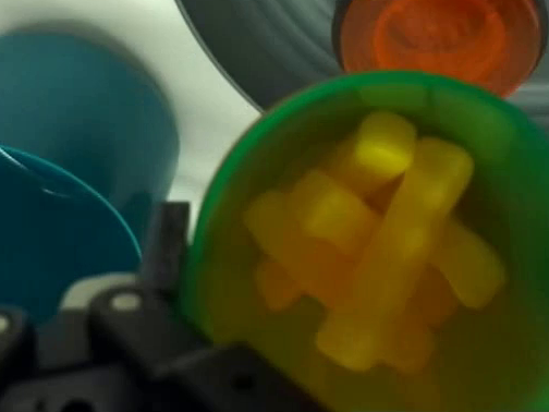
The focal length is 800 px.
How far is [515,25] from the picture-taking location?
26.9 cm

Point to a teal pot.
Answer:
(95, 87)

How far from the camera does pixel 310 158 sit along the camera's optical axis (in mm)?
173

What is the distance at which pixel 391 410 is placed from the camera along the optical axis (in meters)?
0.163

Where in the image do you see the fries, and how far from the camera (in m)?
[388,240], 0.167 m

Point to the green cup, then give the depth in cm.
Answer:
[546, 252], 16.2 cm

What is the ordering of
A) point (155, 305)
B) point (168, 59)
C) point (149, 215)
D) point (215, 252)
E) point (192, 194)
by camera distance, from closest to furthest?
point (155, 305) < point (215, 252) < point (149, 215) < point (168, 59) < point (192, 194)

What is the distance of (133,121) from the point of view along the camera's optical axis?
317 millimetres

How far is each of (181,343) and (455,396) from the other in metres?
0.078

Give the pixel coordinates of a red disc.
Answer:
(441,23)

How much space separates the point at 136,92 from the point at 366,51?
0.099 m

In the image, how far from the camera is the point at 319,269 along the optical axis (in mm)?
172

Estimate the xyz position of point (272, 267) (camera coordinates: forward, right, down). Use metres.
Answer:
(0.173, -0.001, 0.013)

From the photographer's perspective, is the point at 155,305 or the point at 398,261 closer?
the point at 155,305

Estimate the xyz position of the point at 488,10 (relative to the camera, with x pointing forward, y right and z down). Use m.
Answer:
(0.267, 0.071, -0.065)

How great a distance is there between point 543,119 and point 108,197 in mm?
170

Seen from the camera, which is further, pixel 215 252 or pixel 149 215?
pixel 149 215

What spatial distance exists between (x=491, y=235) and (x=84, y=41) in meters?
0.212

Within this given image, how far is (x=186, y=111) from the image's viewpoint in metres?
0.353

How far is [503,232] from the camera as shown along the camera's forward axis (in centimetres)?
17.0

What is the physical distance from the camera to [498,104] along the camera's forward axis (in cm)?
14.5
